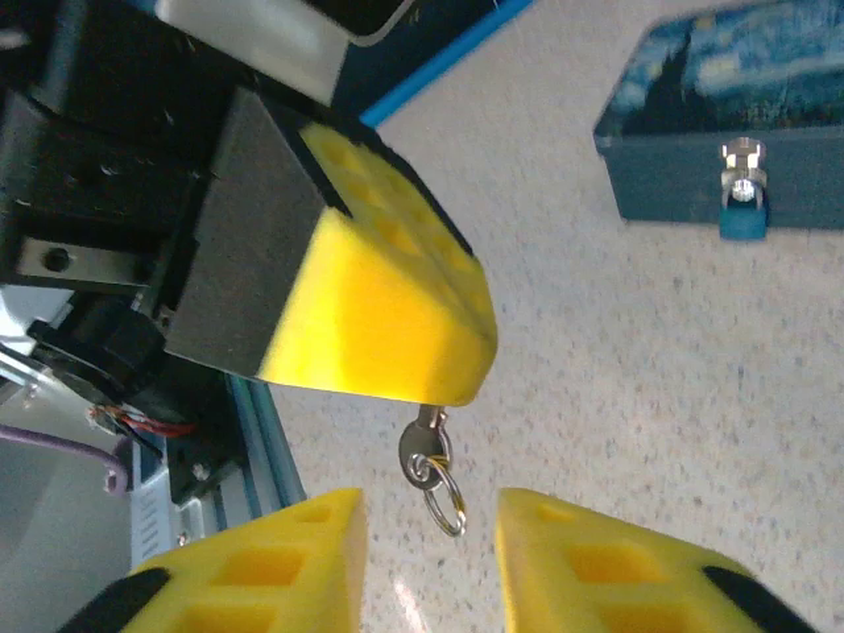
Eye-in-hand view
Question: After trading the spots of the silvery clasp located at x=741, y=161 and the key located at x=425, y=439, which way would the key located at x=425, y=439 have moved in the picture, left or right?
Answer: right

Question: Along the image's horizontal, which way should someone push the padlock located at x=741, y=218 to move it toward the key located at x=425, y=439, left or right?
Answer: left

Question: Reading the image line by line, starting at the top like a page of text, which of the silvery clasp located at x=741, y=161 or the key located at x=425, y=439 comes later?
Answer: the key

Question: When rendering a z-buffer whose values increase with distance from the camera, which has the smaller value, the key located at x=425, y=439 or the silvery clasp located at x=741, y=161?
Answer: the key

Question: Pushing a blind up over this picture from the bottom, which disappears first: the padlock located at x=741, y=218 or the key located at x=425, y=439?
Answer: the key

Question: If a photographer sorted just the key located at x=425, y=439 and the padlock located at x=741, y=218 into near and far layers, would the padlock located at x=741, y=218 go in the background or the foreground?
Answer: the background

